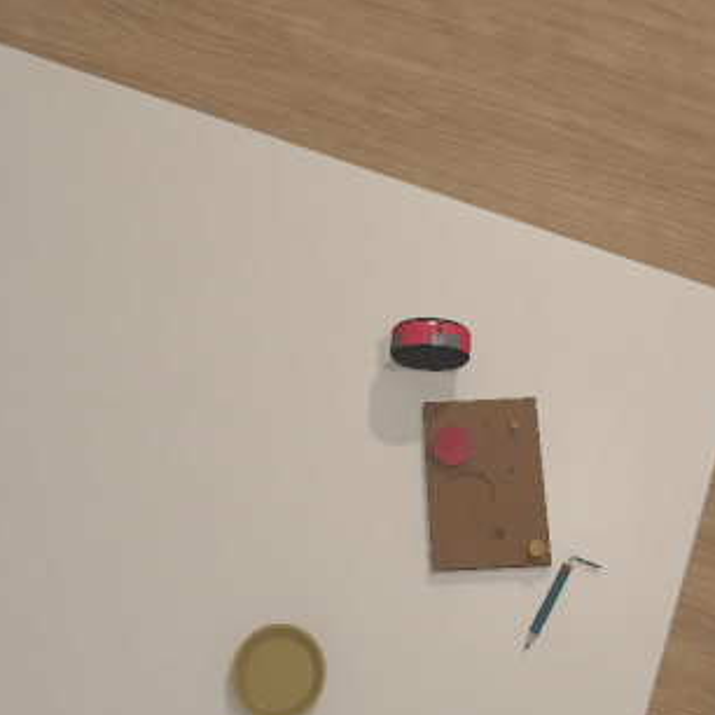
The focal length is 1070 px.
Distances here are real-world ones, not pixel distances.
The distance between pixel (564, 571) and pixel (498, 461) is 0.129 metres.
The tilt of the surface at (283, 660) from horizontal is 0 deg.
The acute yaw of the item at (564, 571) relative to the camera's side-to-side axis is 59 deg.
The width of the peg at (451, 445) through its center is 0.042 metres.
